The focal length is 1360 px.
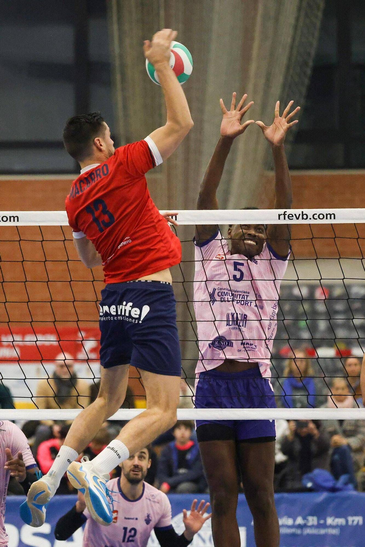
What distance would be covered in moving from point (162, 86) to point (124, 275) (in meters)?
0.98

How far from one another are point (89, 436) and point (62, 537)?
421 centimetres

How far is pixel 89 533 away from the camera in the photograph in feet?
36.4

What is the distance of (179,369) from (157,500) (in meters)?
4.77

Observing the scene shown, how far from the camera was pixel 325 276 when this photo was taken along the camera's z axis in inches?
879

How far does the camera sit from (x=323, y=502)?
1240 cm

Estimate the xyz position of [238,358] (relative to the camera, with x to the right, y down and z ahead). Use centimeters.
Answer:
(34, 52, 841)

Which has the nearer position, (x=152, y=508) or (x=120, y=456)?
(x=120, y=456)

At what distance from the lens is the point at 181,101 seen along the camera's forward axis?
22.0 feet

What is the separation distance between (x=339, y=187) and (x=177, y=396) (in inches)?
641

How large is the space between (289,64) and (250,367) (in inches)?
538

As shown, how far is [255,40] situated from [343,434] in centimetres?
798

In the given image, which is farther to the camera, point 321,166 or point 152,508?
point 321,166

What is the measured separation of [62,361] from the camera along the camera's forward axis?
1814 centimetres

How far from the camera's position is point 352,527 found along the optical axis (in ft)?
40.6

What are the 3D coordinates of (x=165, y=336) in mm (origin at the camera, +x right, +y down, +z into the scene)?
(-82, 311, 6699)

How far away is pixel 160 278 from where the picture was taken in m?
6.90

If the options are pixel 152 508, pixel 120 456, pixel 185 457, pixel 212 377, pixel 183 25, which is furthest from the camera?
pixel 183 25

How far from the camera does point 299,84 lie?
73.9ft

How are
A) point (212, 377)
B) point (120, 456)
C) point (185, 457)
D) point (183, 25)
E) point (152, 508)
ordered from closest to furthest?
1. point (120, 456)
2. point (212, 377)
3. point (152, 508)
4. point (185, 457)
5. point (183, 25)

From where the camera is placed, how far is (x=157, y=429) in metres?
6.49

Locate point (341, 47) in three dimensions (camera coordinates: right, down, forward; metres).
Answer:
(2.76, -3.94, 23.72)
